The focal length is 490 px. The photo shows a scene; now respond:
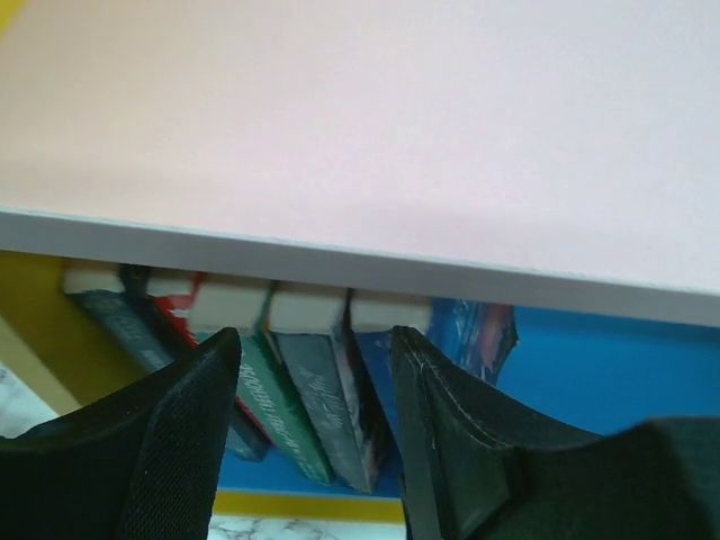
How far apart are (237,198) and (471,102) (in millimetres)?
57

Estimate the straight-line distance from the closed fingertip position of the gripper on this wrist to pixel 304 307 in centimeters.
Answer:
1.7

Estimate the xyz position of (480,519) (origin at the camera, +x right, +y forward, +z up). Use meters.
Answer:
(0.015, 0.060, -0.031)

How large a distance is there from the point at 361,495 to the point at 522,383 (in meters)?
0.154

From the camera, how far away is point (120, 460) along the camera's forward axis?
6.0cm

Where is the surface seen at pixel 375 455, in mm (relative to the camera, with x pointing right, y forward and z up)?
(8, 281, -107)

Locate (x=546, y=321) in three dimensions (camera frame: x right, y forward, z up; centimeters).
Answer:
(15.6, 41.7, -4.3)

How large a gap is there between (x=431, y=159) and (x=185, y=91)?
5.2 centimetres

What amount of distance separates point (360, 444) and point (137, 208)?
0.629ft

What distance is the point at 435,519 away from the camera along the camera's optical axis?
80 mm

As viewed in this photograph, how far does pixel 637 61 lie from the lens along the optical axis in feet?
0.407

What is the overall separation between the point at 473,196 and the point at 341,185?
2.6 centimetres

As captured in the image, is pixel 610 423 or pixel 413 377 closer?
pixel 413 377

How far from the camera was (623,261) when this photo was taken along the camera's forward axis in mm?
96

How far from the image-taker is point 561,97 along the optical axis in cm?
11.5

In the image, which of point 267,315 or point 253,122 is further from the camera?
point 267,315

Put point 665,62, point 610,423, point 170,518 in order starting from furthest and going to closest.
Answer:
point 610,423 → point 665,62 → point 170,518

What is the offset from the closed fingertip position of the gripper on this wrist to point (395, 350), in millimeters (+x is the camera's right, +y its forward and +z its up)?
(23, -21, -1)

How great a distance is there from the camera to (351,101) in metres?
0.104

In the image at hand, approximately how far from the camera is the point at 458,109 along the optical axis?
0.108 metres

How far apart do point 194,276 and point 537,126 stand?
0.111m

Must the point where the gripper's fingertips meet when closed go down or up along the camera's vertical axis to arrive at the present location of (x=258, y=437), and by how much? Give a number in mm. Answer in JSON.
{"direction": "down", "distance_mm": 81}

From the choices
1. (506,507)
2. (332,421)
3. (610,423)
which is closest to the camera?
(506,507)

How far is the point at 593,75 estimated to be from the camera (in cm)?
11.9

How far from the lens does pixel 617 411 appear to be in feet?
1.260

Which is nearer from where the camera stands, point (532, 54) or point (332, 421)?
point (532, 54)

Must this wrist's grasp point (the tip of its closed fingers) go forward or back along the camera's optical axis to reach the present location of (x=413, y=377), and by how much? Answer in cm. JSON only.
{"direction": "back", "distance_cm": 4.7}
